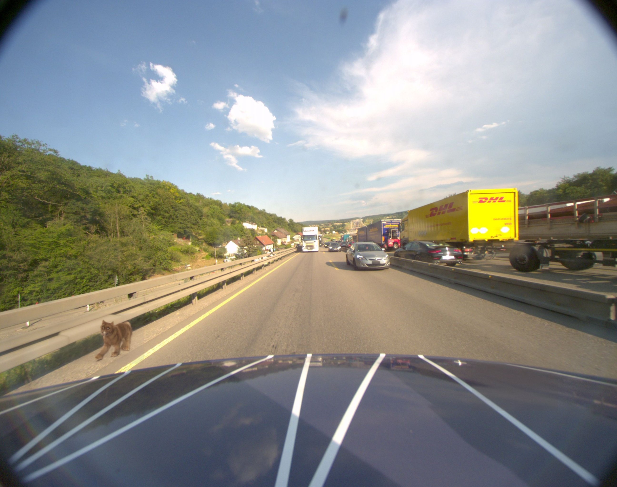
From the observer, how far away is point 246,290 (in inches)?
317

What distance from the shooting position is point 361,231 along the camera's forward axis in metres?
40.3

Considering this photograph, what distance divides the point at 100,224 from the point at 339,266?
2463 inches

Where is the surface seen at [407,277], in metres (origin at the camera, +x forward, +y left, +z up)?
(9.21, -4.15, -1.35)

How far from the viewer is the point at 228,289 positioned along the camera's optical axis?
331 inches

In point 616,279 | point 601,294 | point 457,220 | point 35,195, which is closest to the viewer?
point 601,294

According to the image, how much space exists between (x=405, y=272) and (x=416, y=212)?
852cm

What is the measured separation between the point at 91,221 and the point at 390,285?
67.5 metres

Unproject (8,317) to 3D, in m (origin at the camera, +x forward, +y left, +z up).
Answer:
(26.72, 37.18, -8.79)

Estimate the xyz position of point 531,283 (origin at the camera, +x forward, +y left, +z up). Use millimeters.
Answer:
(7271, -7456, -1253)

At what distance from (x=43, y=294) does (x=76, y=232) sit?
32.7ft

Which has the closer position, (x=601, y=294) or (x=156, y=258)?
(x=601, y=294)

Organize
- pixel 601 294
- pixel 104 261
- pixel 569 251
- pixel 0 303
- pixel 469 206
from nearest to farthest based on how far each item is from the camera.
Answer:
pixel 601 294 → pixel 569 251 → pixel 469 206 → pixel 0 303 → pixel 104 261

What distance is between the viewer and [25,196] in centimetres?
3736

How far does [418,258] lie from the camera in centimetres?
1135

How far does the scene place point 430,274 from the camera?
8674 mm

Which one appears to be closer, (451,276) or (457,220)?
(451,276)

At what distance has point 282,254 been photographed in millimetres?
20310

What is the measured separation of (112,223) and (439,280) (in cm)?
6677

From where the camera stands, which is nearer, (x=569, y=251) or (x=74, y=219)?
(x=569, y=251)

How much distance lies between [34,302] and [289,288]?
4184 cm

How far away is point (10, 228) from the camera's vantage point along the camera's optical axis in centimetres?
3066

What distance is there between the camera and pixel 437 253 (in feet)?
33.1
